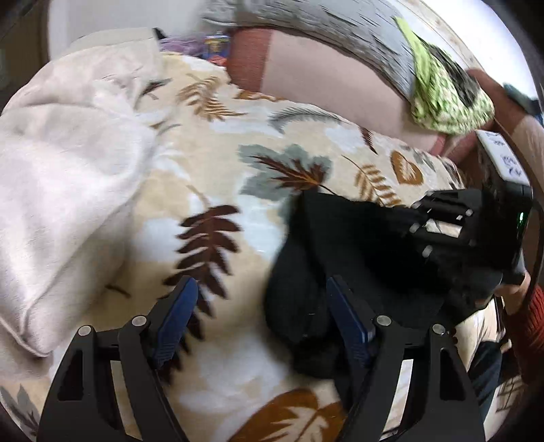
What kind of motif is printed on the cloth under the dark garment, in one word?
Leaves

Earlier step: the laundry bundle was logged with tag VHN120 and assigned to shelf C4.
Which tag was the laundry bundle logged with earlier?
The laundry bundle was logged with tag VHN120.

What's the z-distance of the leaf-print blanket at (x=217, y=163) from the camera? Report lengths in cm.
approx. 23.5 cm

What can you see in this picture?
There is a leaf-patterned cloth, a dark garment, a crumpled pale fabric on the left, grey and pink fabrics at the back, a bright green cloth, and black gripper jaws.

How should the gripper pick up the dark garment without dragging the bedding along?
Pinch a raised fold of the dark fabric and lift it straight up, keeping the jaws clear of the cloth beneath.

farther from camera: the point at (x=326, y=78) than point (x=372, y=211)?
yes

